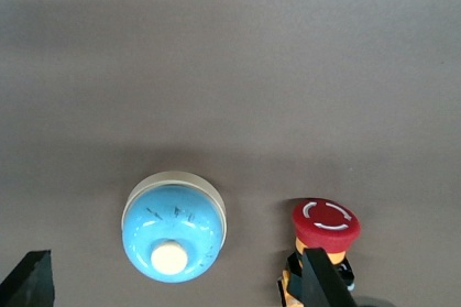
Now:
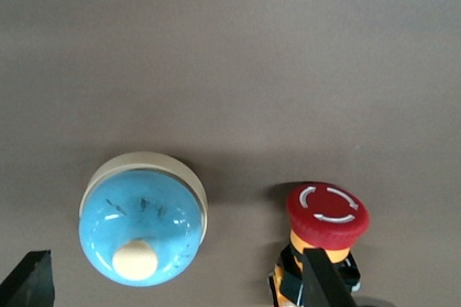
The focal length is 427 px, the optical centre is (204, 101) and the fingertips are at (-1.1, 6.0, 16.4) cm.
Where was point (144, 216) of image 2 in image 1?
[177, 221]
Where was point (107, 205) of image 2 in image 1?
[146, 212]
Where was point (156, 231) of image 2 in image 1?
[186, 235]
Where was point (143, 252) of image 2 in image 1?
[176, 251]
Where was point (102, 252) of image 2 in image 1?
[141, 252]
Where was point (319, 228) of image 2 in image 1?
[318, 234]
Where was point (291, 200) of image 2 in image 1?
[295, 212]
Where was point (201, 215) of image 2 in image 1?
[222, 224]
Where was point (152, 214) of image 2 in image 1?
[183, 220]
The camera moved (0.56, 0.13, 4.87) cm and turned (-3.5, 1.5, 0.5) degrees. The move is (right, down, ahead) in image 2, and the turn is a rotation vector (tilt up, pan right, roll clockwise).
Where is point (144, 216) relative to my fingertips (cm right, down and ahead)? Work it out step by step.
Same point in image 1: (177, 221)
Lens distortion: small
With the camera's turn undone = (177, 221) rotated by (3.5, -1.5, -0.5) degrees = (167, 194)
Shift in x = 167 - 144 = 23 px
Pixels from centre = 167 - 204 = -37 px
Depth = (focal length × move right - pixels from centre × move ahead) / shift = (427 × 0.56 - (-37) × 4.87) / 23 = (239.12 - (-180.19)) / 23 = 419.31 / 23 = 18.2 cm
Right of the camera = (x - centre x) × depth / focal length = (144 - 204) × 18.2 / 427 = -2.6 cm
Down from the camera = (y - centre y) × depth / focal length = (216 - 101) × 18.2 / 427 = 4.9 cm
Offset = (right, down, depth) - fingertips = (-2.6, 4.9, 18.2) - (-1.1, 6.0, 16.4) = (-1.5, -1.1, 1.8) cm
Would closing now pinch that exact spot? no
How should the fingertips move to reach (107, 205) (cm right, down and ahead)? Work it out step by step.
Same point in image 1: (146, 212)
Lens distortion: small
With the camera's turn undone = (146, 212) rotated by (3.5, -1.5, -0.5) degrees = (136, 185)
Shift in x = 136 - 107 = 29 px
Pixels from centre = 136 - 204 = -68 px
Depth = (focal length × move right - pixels from centre × move ahead) / shift = (427 × 0.56 - (-68) × 4.87) / 29 = (239.12 - (-331.16)) / 29 = 570.28 / 29 = 19.7 cm
Right of the camera = (x - centre x) × depth / focal length = (107 - 204) × 19.7 / 427 = -4.5 cm
Down from the camera = (y - centre y) × depth / focal length = (205 - 101) × 19.7 / 427 = 4.8 cm
Offset = (right, down, depth) - fingertips = (-4.5, 4.8, 19.7) - (-1.1, 6.0, 16.4) = (-3.4, -1.2, 3.3) cm
Would closing now pinch that exact spot? no
